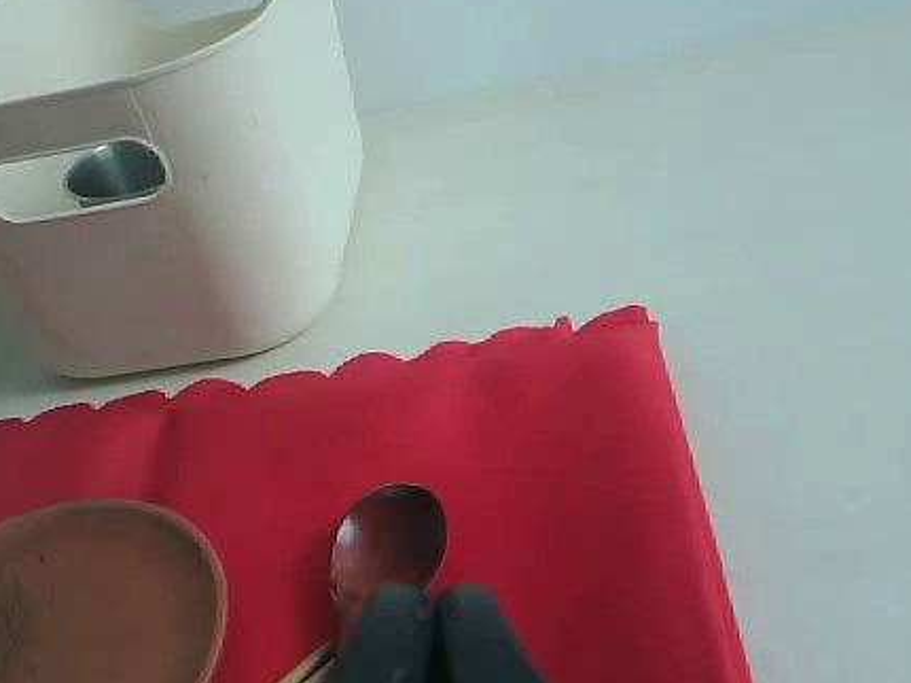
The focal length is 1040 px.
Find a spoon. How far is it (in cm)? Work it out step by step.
Location: (395, 531)
Edges: (331, 587), (442, 506)
Apparent span = sqrt((442 - 331)^2 + (587 - 506)^2) = 137 px
Real span: about 4.6 cm
Distance = focal length * real span / apparent span = 1040 * 4.6 / 137 = 34.9 cm
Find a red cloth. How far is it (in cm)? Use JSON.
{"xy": [545, 433], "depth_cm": 38.9}
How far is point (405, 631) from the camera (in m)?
0.102
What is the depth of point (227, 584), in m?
0.367
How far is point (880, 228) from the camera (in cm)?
46.1
